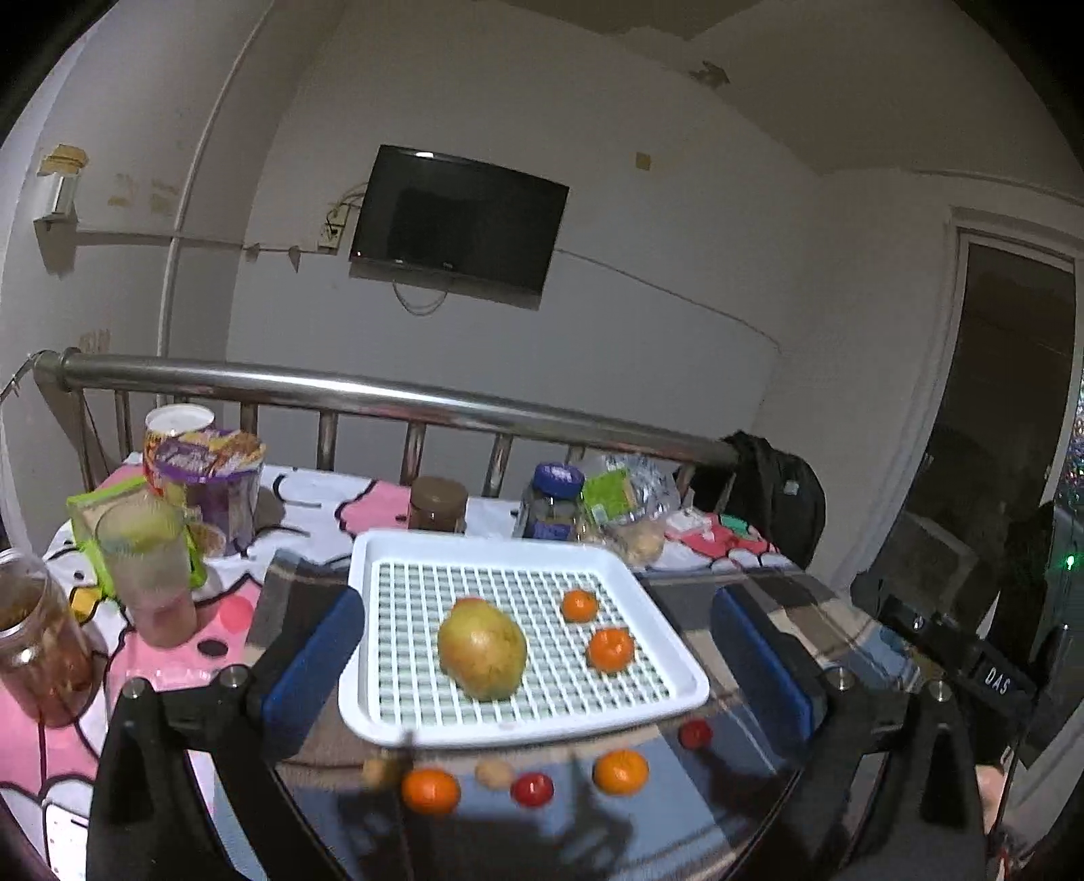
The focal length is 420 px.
### Towing the large yellow-green fruit located at (480,644) and the blue-lidded jar away from the lens together, is the blue-lidded jar the trailing one?
A) no
B) yes
A

### Assuming they are the same real size, which would fill less of this camera's frame, the large yellow-green fruit located at (480,644) or the blue-lidded jar?
A) the large yellow-green fruit
B) the blue-lidded jar
B

